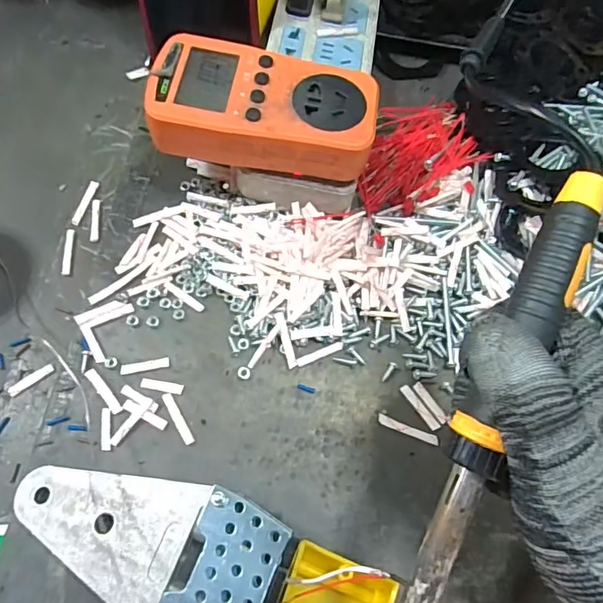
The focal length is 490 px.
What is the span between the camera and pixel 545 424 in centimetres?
15.2

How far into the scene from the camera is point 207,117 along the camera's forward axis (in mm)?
270

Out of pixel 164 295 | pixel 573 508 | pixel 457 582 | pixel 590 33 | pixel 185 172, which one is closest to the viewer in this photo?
pixel 573 508

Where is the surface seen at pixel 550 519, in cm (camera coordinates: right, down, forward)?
(7.9, 6.9, 15.7)

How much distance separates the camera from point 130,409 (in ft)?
0.901

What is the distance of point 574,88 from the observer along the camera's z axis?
1.206 feet

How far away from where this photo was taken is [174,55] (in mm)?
282

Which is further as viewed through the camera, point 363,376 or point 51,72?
point 51,72

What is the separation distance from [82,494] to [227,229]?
0.170m

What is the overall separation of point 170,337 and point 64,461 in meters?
0.087

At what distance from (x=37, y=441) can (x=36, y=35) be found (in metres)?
0.312

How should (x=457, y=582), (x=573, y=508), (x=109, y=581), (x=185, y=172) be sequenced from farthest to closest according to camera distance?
(x=185, y=172) > (x=457, y=582) > (x=109, y=581) > (x=573, y=508)

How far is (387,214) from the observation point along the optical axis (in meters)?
0.332

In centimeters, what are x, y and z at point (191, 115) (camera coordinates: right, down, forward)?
(-6.0, -10.2, 26.9)

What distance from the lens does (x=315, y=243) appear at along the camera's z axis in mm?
306

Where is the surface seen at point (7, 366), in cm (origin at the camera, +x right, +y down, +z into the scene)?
(-17.0, 3.8, 28.5)

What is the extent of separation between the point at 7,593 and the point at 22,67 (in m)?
0.351

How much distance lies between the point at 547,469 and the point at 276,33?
0.327 metres

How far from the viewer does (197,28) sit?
420mm

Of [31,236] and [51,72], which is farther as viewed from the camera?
[51,72]

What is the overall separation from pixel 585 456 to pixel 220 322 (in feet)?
0.674

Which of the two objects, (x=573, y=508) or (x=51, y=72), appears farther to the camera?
(x=51, y=72)

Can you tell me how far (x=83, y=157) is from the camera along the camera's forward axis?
345mm
